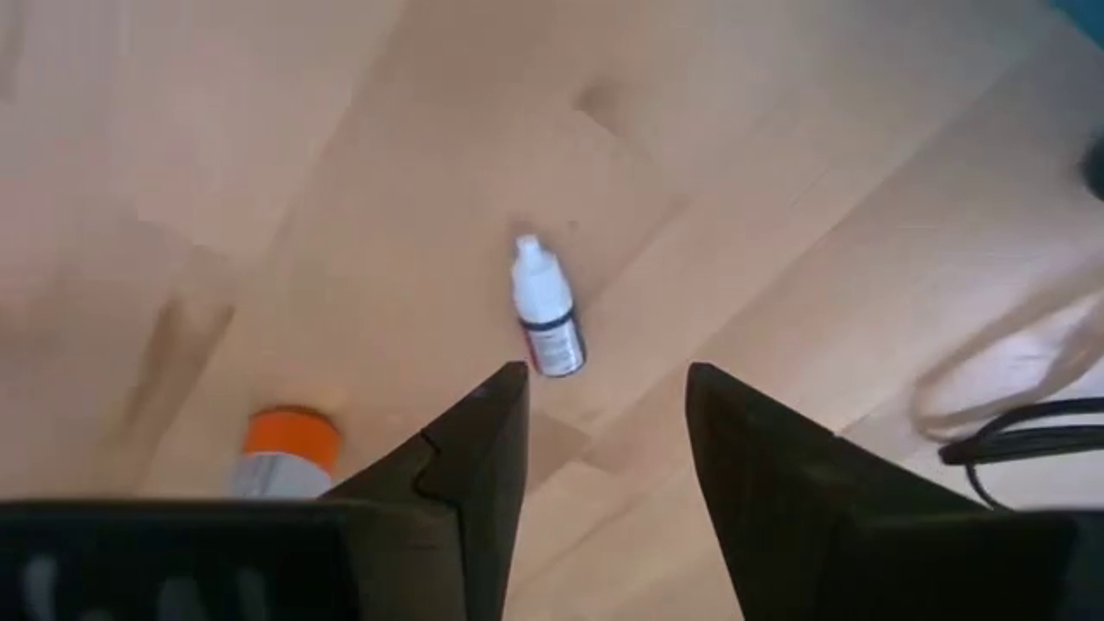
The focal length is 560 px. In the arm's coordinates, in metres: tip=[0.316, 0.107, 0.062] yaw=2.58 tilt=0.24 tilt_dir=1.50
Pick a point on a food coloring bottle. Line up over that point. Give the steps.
Food coloring bottle: pixel (547, 325)
Spot straight below the gripper: (557, 236)
Gap right in the picture ≈ -0.005 m
Gap up in the picture ≈ -0.022 m
Picture right, in the arm's axes = (cos(yaw), sin(yaw)) = (cos(2.58), sin(2.58)) = (-0.846, 0.533)
Picture up, in the arm's axes = (-sin(yaw), cos(yaw)) = (-0.533, -0.846)
Move = gap right · picture right + gap up · picture up = -0.005 · (-0.846, 0.533) + (-0.022) · (-0.533, -0.846) = (0.016, 0.016) m
Target = tip + move = (0.316, 0.107) + (0.016, 0.016) = (0.332, 0.123) m
Length of the move = √(0.016² + 0.016²) = 0.023 m
Lined up before the move (within 0.02 m)? 0.023 ≥ 0.02, so no
